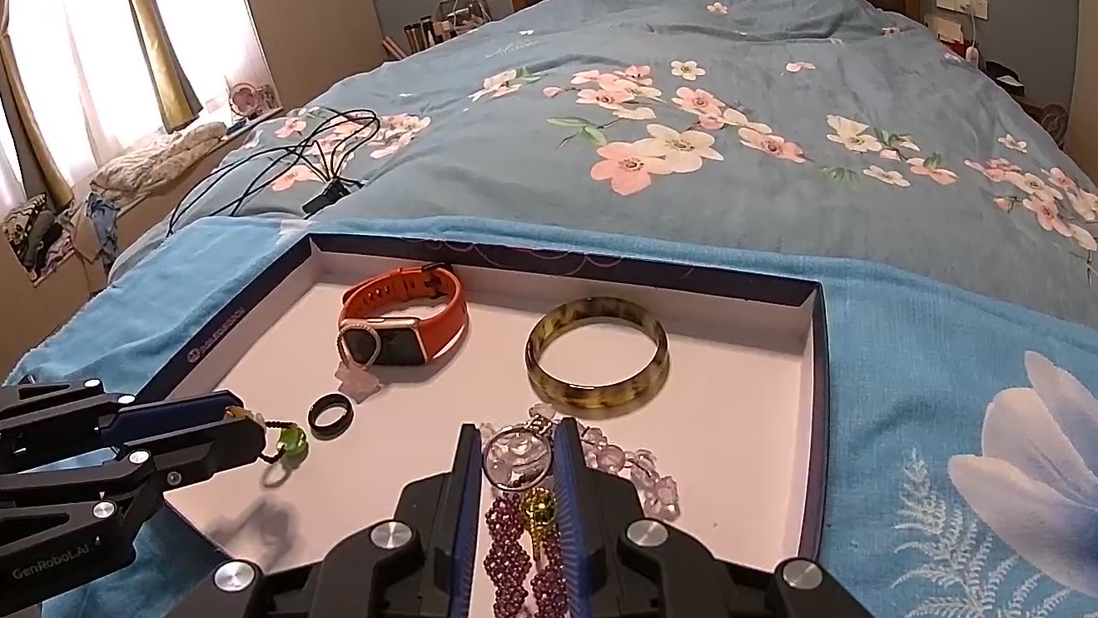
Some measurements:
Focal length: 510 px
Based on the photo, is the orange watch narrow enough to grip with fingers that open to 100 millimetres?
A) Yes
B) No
A
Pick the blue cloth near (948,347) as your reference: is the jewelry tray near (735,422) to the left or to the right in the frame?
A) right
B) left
B
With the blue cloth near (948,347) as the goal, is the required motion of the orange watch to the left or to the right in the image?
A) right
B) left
A
